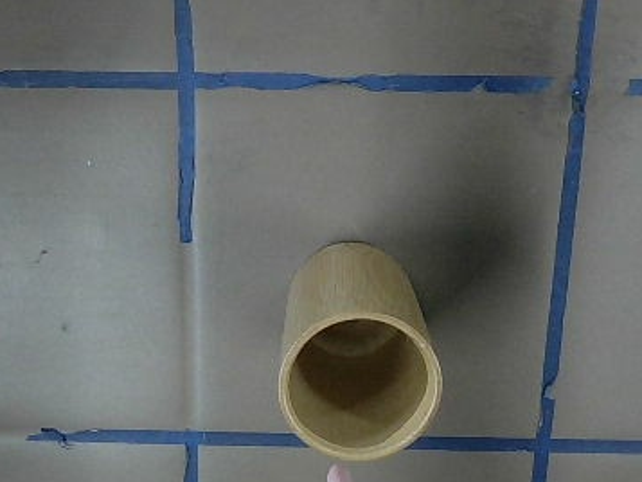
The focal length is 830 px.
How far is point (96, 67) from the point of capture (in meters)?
0.50

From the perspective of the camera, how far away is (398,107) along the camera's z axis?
50.4 centimetres

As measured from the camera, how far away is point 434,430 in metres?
0.56

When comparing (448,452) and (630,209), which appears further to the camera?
(448,452)

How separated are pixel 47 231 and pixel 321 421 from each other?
0.22m

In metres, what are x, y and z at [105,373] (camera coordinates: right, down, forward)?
(-0.144, 0.088, 0.552)

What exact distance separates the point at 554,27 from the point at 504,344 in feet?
0.66

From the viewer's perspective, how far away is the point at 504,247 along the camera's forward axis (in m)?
0.53

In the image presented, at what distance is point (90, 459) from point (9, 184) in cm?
19.6

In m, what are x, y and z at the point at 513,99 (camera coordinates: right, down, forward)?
(0.116, -0.085, 0.503)

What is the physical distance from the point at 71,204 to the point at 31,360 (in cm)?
11.2

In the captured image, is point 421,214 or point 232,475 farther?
point 232,475

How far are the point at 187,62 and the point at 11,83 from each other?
0.11 m

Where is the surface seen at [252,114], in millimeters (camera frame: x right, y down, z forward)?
(-42, -77, 506)

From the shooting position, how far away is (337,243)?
0.53 m

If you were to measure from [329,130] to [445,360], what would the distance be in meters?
0.17

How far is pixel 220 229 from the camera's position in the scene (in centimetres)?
52.5

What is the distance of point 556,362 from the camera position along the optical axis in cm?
54.6

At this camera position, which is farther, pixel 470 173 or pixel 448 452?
pixel 448 452

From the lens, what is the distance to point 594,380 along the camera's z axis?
54.9cm

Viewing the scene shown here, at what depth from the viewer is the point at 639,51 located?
1.623ft
